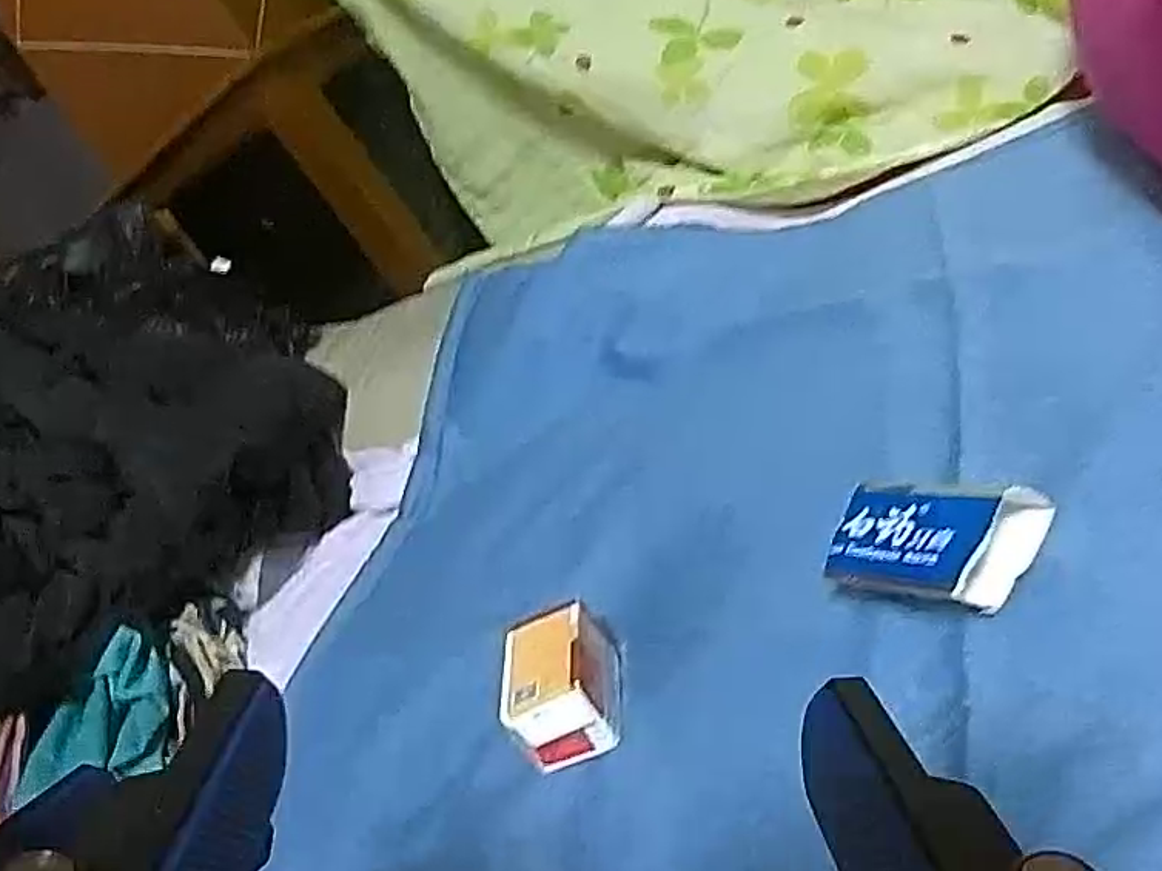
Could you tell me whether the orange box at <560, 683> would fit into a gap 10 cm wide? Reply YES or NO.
YES.
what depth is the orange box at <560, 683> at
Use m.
Around 0.464 m.
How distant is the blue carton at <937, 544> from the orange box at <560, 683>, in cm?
Around 19.7 cm.
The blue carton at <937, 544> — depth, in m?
Around 0.381 m.
